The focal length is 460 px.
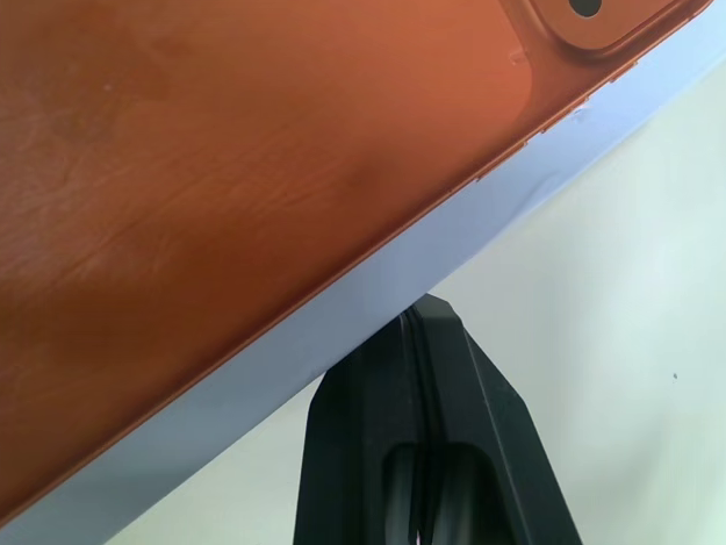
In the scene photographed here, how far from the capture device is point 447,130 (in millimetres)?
87

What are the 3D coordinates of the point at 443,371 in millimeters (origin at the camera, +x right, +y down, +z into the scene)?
(12, 14, 67)

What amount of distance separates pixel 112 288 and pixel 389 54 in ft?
0.210

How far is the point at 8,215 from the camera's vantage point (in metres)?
0.070

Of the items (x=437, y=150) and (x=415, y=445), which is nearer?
(x=415, y=445)

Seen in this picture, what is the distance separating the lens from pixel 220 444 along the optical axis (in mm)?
69

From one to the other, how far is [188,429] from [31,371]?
1.11 inches

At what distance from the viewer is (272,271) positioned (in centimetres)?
7.7

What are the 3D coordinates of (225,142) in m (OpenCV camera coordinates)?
(-0.023, -0.022, 0.078)

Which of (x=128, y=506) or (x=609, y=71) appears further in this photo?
(x=609, y=71)

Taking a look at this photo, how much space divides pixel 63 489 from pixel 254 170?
56 millimetres

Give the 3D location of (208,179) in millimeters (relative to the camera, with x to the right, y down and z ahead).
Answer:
(-26, -16, 77)

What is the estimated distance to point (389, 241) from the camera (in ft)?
0.249

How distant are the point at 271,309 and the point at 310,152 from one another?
0.028 meters

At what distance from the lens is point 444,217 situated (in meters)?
0.077

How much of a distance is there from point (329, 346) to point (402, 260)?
0.059ft

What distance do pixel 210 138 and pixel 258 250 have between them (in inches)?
0.82

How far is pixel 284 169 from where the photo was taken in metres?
0.080

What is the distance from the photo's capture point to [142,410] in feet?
0.243

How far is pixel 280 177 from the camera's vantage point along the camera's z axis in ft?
0.261

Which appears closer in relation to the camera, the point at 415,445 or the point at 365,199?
the point at 415,445
